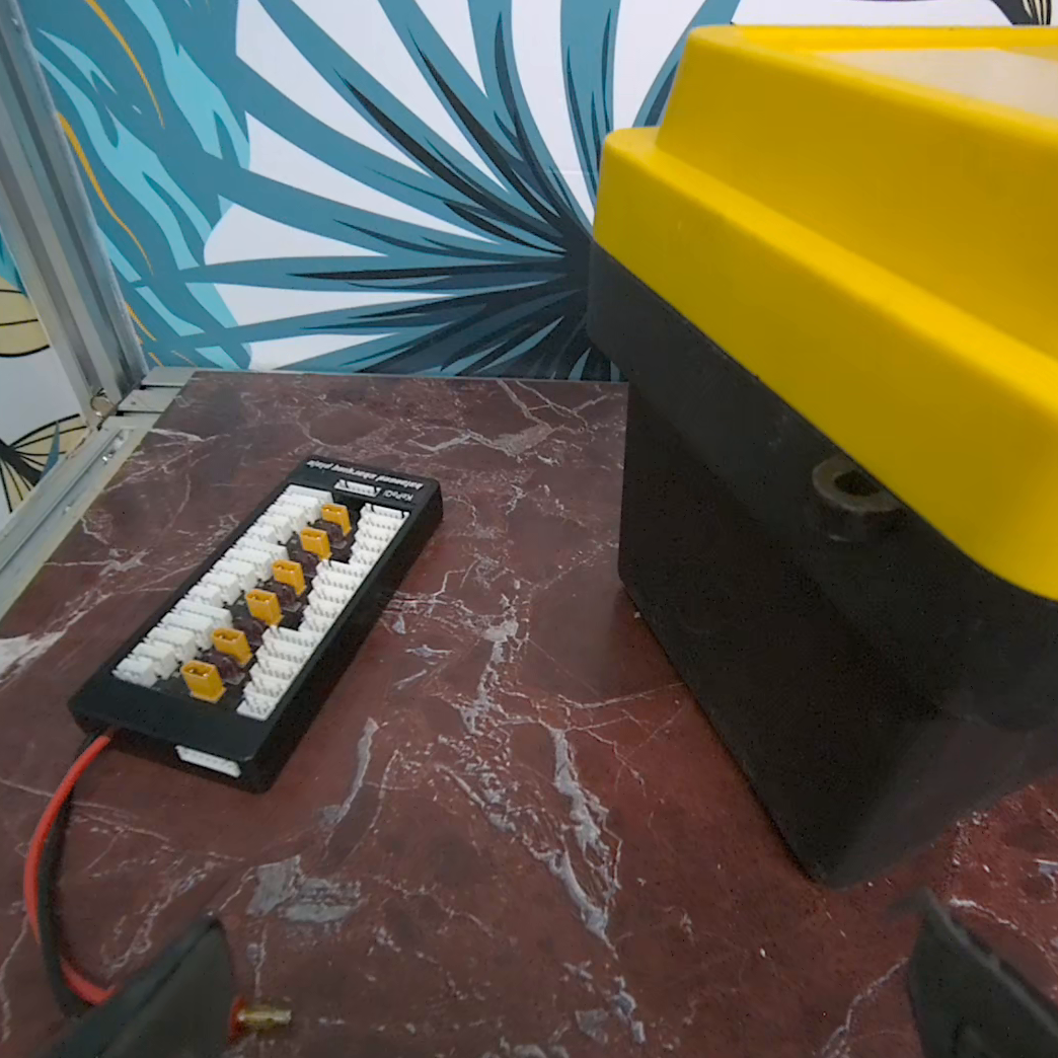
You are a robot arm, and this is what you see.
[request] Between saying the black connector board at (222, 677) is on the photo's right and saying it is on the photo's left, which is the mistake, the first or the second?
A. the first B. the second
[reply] A
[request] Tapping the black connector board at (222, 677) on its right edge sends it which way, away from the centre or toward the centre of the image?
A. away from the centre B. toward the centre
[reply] A
